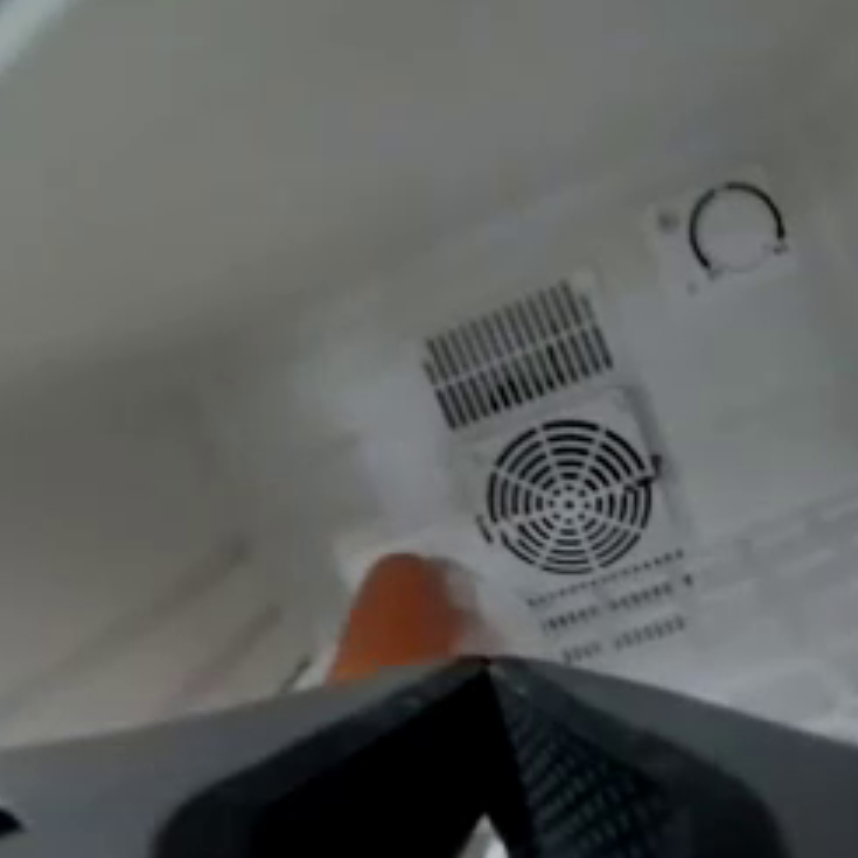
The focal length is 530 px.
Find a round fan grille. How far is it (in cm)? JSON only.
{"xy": [572, 499], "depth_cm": 24.2}
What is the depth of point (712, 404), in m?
0.23
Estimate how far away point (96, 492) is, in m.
0.19
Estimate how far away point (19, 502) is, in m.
0.16
